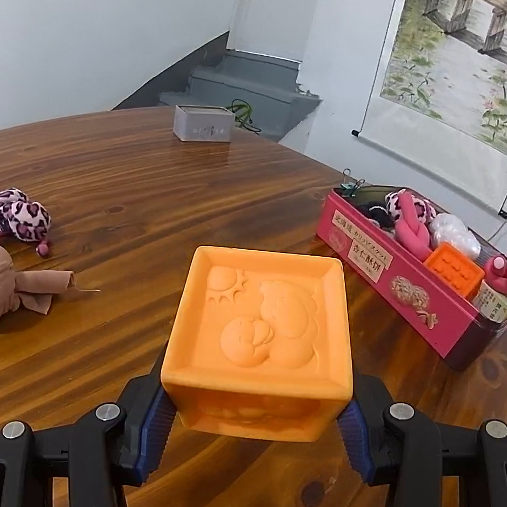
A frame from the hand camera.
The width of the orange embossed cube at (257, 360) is 0.052 m.
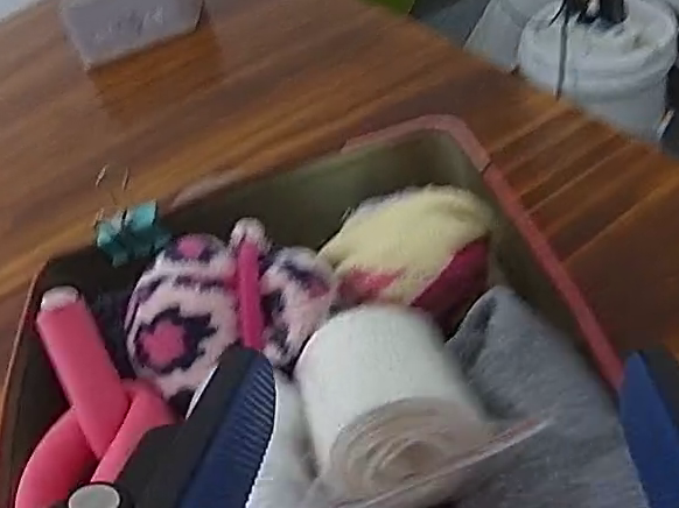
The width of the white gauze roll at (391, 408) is 0.037 m.
